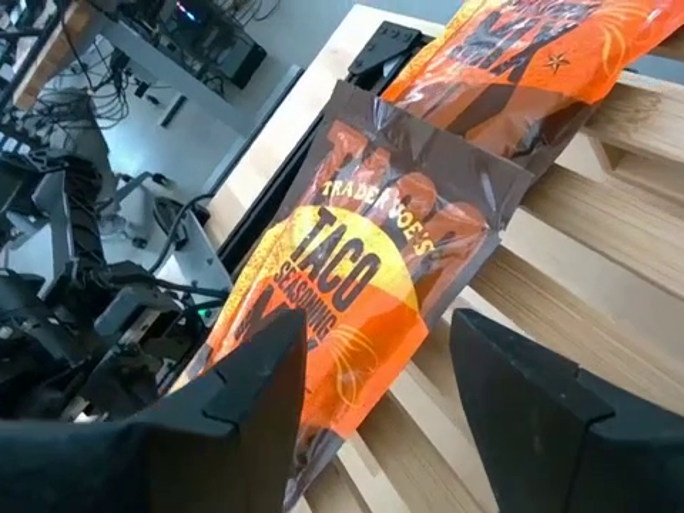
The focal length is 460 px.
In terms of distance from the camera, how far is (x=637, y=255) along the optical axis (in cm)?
11.5

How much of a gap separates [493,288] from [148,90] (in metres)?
3.46

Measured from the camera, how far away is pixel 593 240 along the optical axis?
124 millimetres

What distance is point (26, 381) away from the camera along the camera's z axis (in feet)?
0.91

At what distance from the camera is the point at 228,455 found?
0.168 feet

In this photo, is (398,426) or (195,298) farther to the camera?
(195,298)

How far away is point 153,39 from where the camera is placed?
5.814ft

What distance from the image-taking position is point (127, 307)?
0.31 m

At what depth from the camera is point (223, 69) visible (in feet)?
7.30

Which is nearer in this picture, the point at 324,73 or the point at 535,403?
the point at 535,403

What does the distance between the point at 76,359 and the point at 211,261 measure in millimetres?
203

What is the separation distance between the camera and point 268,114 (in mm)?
2013

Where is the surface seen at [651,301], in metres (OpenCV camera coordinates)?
(0.163, 0.024, 0.241)

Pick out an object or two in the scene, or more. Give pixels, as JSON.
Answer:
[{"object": "taco seasoning packet", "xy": [356, 257]}]

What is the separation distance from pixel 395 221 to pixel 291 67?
6.770ft

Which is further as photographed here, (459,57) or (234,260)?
(234,260)

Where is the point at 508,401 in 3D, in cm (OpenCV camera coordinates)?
(2.8, 2.5, 7.9)

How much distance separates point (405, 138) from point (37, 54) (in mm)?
1856
